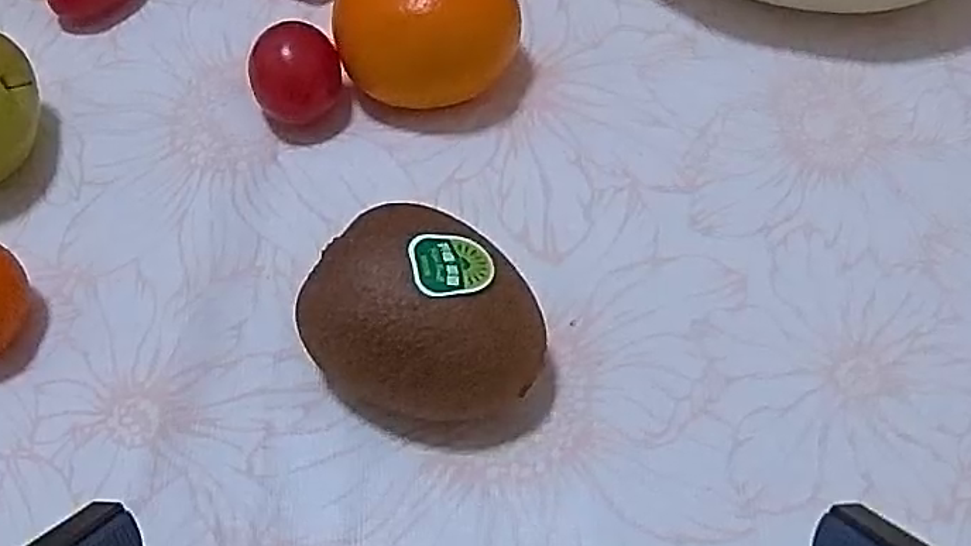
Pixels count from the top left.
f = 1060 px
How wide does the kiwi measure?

61 mm

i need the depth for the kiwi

253 mm

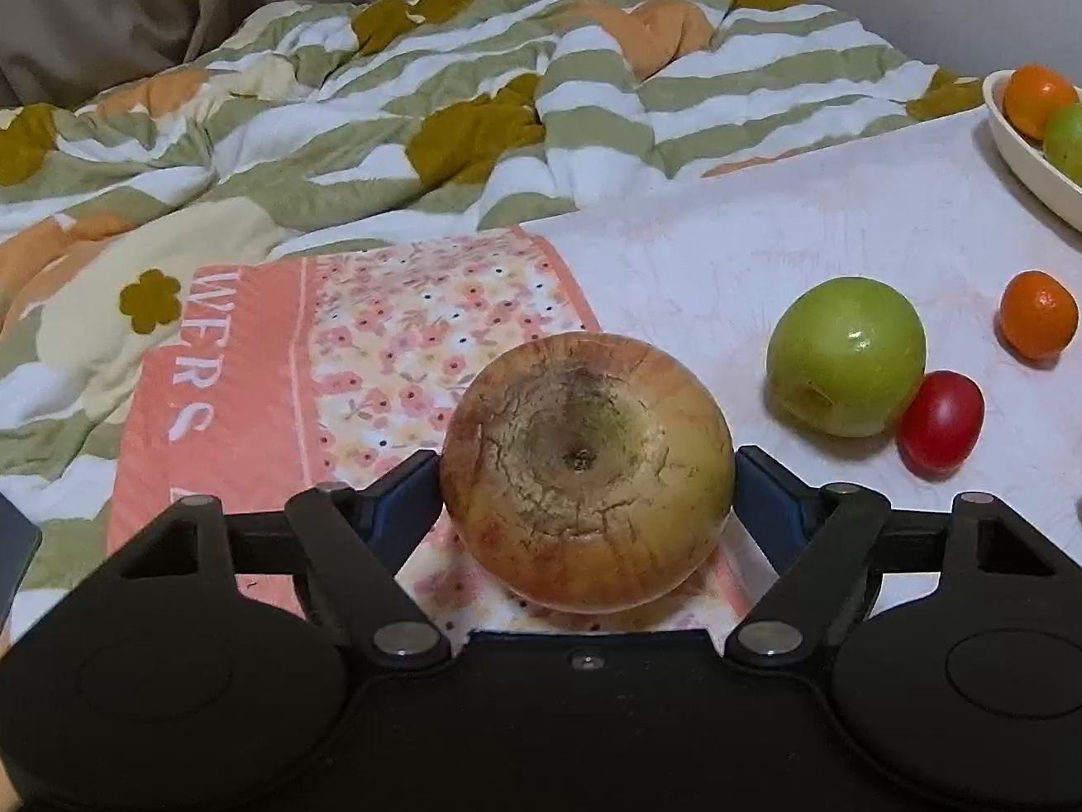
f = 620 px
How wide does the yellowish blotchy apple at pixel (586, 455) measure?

66 mm

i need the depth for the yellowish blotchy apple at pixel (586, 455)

128 mm

